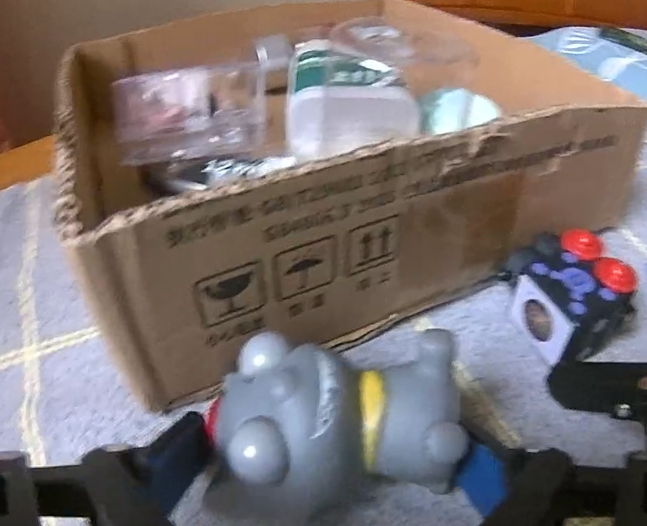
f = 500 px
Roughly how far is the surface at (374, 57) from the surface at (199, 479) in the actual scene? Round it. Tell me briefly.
Estimated: 0.22 meters.
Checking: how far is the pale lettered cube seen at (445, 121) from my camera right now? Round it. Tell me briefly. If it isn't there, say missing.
missing
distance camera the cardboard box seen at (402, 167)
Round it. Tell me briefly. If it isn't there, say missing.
It's 0.15 meters away.
